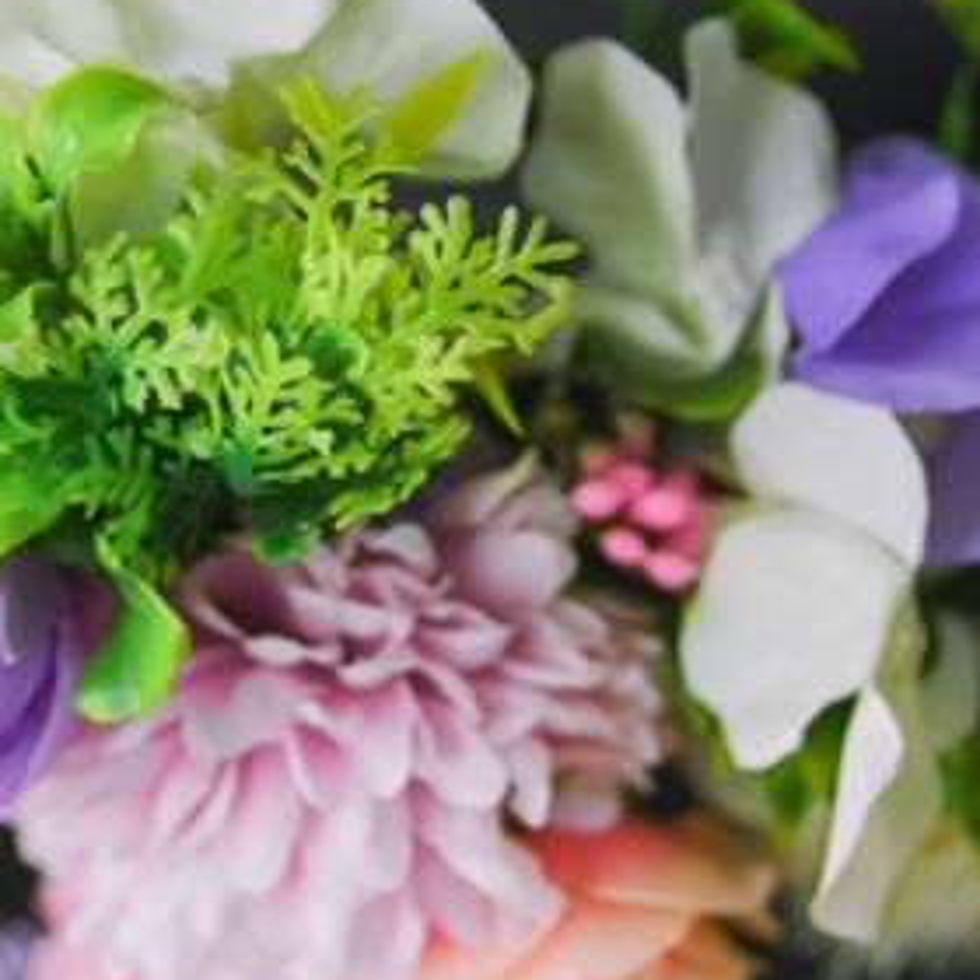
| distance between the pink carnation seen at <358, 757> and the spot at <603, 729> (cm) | 3 |
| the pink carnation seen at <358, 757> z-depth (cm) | 39 |
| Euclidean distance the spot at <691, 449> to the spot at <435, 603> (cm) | 4 |
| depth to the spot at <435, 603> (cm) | 39 |
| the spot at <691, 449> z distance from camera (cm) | 42 |
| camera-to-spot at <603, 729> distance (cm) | 40 |
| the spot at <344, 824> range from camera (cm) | 39 |
